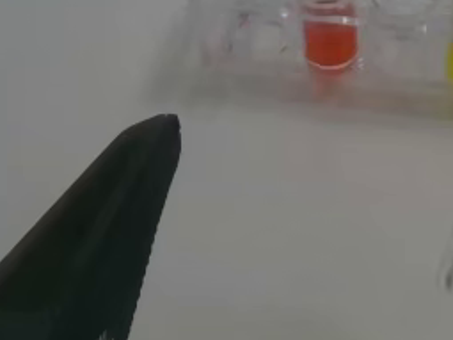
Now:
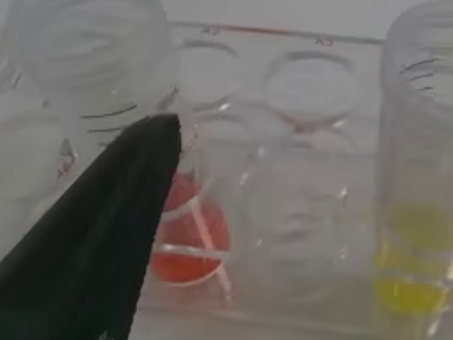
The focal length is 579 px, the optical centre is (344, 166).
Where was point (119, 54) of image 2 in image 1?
out of view
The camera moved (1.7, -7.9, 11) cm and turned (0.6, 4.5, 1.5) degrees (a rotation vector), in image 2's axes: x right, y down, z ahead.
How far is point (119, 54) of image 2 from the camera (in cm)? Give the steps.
Match in image 1: out of view, so can't triangulate
Depth ≈ 11.2 cm
